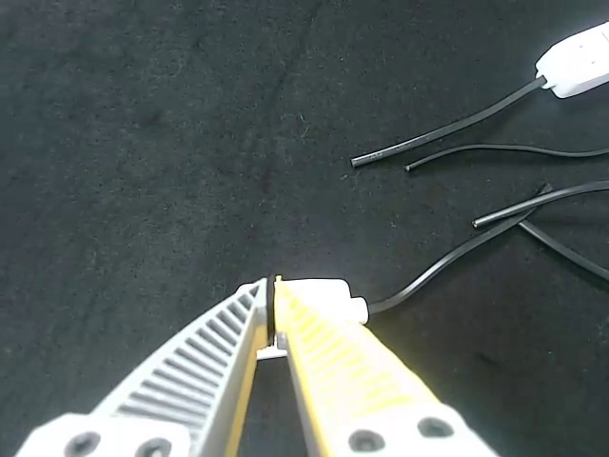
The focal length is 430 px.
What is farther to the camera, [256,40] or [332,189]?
[256,40]

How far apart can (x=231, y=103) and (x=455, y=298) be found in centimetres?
14.6

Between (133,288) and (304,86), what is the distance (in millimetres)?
134

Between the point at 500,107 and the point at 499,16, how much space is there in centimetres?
6.8

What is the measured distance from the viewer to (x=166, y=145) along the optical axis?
0.210m

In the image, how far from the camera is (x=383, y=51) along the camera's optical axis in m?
0.247

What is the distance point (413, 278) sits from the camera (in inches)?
8.10

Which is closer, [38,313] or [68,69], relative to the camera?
[38,313]

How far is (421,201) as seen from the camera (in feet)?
0.719

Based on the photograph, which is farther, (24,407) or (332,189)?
(332,189)

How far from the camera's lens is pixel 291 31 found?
9.54 inches

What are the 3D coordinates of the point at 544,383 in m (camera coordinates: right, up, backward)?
(0.114, -0.073, -0.198)

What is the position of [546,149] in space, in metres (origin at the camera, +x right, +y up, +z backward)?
(0.139, 0.041, -0.239)

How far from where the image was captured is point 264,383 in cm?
18.1

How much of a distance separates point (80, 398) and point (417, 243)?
0.161 metres

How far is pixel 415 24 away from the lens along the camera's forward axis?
0.256 metres

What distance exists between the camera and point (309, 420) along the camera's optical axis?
0.083 meters

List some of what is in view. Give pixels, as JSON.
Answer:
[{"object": "white plug", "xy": [319, 293]}]
